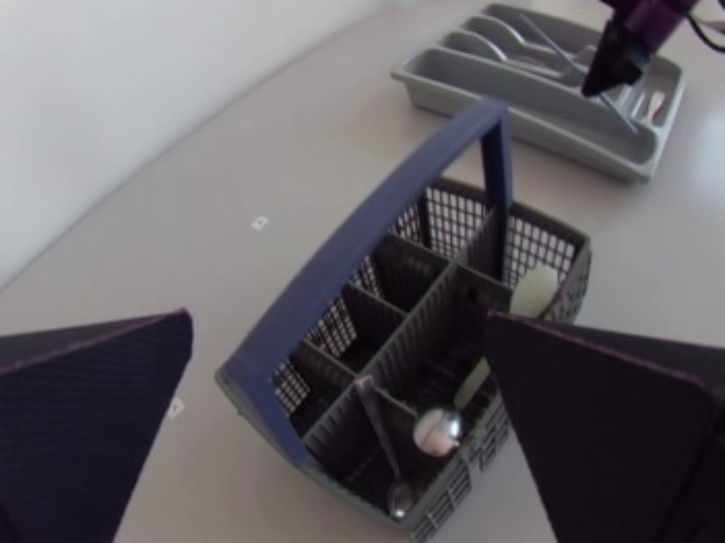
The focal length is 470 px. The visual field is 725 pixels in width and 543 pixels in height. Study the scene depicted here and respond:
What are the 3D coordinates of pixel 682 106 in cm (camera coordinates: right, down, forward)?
(45.6, -21.1, 51.6)

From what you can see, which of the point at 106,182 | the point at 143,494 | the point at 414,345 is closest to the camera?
the point at 414,345

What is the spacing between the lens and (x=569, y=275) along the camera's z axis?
274mm

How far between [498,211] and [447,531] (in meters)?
0.236

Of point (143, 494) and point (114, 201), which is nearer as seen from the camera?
point (143, 494)

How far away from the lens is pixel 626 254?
408 mm

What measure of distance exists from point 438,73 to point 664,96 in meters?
0.336

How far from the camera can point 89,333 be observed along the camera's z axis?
0.228ft

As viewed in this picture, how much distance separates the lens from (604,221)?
0.437 metres

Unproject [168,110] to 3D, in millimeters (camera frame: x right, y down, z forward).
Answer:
(-303, -245, 652)

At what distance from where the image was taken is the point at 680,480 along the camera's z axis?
4.9cm

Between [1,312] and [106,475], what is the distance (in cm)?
64.4

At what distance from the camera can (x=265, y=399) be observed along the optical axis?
186 millimetres

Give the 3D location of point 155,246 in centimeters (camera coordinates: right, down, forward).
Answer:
(-25.4, -2.5, 53.9)

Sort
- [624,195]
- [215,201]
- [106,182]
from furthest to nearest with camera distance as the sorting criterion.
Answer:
[106,182] > [215,201] > [624,195]

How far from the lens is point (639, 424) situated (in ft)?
0.196

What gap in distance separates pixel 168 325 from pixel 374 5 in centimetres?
96.8

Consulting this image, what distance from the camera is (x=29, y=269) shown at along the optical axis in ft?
1.841

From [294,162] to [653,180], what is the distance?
17.58 inches

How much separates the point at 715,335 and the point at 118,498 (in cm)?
44.9

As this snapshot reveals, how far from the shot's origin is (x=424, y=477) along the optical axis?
0.302 m

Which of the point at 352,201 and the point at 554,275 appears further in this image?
the point at 352,201

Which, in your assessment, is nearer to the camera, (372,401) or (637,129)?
(372,401)
